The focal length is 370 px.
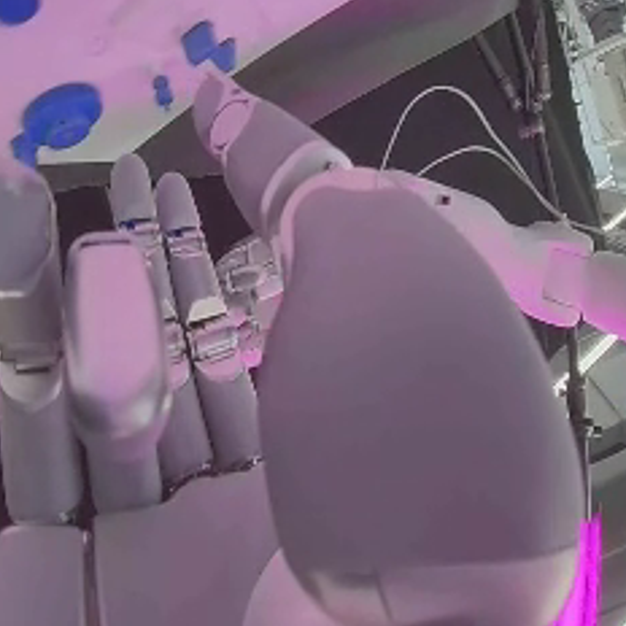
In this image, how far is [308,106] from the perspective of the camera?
58.8cm

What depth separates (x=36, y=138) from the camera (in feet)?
0.64

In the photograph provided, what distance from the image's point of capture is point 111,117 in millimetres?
266

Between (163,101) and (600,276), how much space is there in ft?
1.77

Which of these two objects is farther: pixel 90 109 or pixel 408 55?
pixel 408 55

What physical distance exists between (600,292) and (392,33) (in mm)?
396

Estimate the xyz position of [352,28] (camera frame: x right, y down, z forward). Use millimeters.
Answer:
(47, -247, 345)

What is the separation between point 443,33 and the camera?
1.641 ft

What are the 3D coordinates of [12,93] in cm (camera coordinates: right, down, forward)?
(-18.7, -10.4, 15.8)

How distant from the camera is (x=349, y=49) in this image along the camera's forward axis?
16.09 inches

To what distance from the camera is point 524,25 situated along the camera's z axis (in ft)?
1.90

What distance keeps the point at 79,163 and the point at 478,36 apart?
73.2 cm

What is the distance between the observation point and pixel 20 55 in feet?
0.45

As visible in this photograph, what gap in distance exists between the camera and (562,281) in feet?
1.41

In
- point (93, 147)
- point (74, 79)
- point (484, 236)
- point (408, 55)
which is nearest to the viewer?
point (74, 79)

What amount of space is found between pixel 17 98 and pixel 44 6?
0.257 feet

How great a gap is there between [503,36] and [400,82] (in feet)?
0.84

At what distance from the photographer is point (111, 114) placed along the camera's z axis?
0.26m

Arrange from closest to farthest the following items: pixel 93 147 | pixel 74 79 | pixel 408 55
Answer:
pixel 74 79 → pixel 93 147 → pixel 408 55

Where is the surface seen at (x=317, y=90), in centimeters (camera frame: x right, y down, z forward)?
(0.9, -27.5, 51.8)

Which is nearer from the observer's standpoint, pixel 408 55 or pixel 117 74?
pixel 117 74

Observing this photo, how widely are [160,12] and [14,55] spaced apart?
8.9cm
